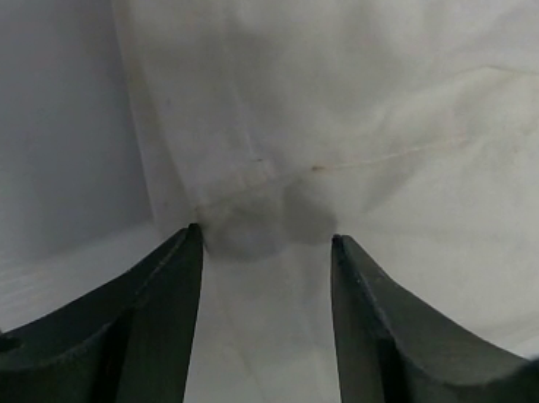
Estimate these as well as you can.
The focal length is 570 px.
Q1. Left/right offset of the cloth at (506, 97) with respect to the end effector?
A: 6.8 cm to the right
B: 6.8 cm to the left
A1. A: 6.8 cm to the right

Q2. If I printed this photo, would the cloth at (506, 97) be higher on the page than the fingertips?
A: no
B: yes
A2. B: yes

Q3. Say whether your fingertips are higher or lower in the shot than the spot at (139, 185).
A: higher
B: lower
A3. B: lower

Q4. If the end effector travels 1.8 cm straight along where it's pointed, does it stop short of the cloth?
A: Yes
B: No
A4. A: Yes

